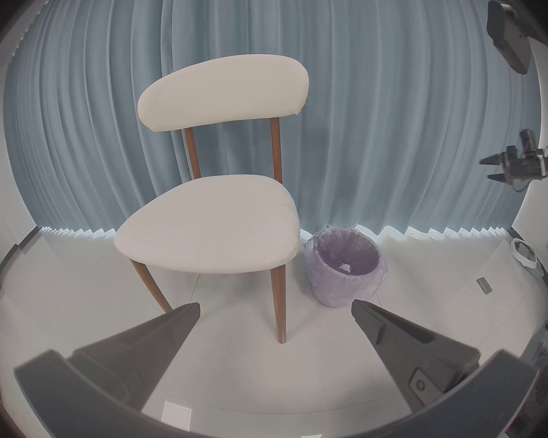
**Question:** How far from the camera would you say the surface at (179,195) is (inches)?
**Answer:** 15.7 inches

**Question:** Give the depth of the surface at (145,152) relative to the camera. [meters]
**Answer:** 0.574 meters

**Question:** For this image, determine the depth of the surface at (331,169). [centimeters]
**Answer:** 65.7 centimeters

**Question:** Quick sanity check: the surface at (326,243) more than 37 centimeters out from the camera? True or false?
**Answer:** True

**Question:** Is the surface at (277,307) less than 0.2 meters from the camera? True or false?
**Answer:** False

